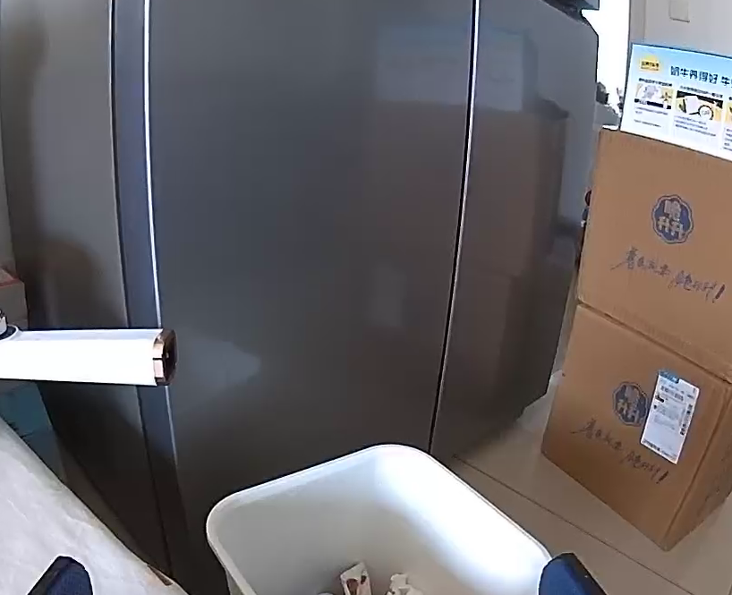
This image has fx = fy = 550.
distance camera the grey fridge located at (319, 184)
Answer:
around 507 mm
How far into the scene is the white trash bin located at (507, 556), counting from the camera?
Answer:
around 417 mm
what depth is the spot at (165, 456) at
Answer:
around 480 mm
